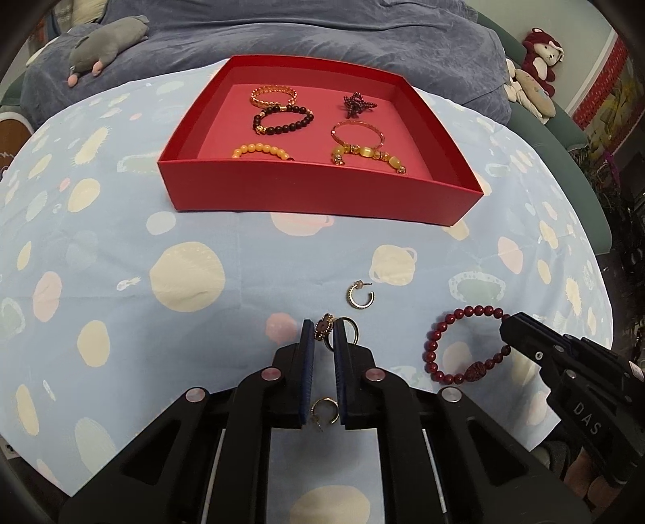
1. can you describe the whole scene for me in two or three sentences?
a black two-jaw gripper is reaching over a table covered with a pale blue spotted cloth, with a few rings or earrings and a dark red beaded bracelet lying on it. a red open box further back holds several bracelets and other small pieces of jewelry. behind the table there's a sofa with a grey blanket and some plush toys.
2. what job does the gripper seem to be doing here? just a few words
sorting jewelry into a box
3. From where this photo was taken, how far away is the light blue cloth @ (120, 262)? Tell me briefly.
The camera is 13.7 centimetres from the light blue cloth @ (120, 262).
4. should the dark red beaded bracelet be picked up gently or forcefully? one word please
gently
